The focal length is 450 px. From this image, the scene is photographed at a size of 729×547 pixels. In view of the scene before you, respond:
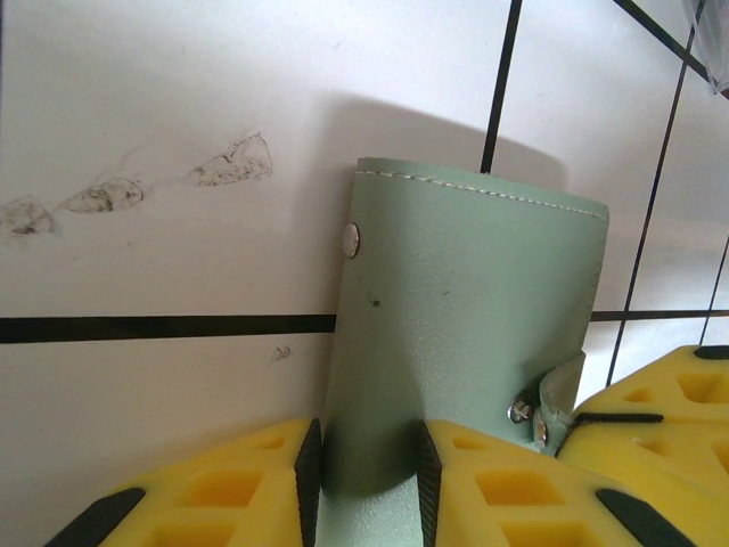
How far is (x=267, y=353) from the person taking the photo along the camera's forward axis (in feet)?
0.29

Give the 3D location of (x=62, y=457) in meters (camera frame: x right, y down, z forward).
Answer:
(-0.049, 0.029, 0.072)

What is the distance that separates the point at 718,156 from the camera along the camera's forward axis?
8.03 inches

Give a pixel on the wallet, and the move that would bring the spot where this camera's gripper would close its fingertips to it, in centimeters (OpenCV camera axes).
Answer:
(467,331), offset (2.0, -2.3, 0.0)

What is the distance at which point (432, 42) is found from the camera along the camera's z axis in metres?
0.10

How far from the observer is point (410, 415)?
0.300 ft

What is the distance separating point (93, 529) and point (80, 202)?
4.5 centimetres

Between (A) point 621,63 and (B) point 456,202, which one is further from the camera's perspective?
(A) point 621,63

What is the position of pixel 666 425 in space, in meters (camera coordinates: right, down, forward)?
(0.062, 0.030, 0.091)

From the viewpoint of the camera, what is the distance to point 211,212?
7.8cm

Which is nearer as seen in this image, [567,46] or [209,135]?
[209,135]

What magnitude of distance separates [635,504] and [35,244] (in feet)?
0.30

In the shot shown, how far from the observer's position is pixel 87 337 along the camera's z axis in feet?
0.23

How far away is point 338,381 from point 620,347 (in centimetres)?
14.6

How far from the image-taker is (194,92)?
0.07m

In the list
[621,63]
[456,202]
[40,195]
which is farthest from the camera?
[621,63]

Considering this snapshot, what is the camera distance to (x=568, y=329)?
0.377ft

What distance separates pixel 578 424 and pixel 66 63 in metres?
0.11
